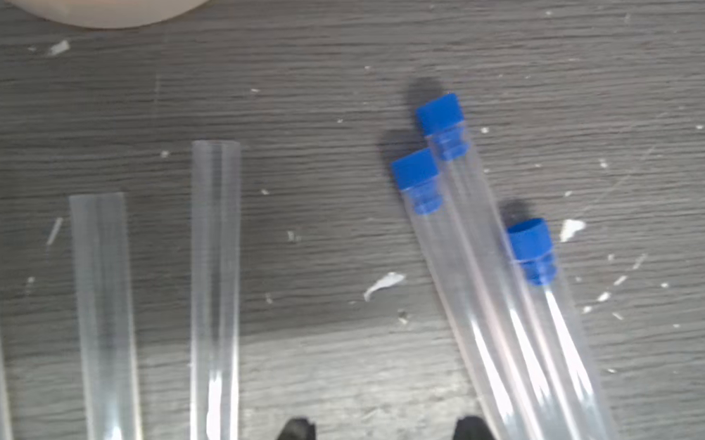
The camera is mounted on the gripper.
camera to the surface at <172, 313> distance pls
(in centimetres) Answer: 16.8
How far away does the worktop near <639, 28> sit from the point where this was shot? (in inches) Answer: 7.1
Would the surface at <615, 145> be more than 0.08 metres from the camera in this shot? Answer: yep
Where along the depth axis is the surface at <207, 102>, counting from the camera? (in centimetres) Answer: 16.5
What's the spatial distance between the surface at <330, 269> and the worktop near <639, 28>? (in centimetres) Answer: 15.2
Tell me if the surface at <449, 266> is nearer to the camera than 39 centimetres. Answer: yep
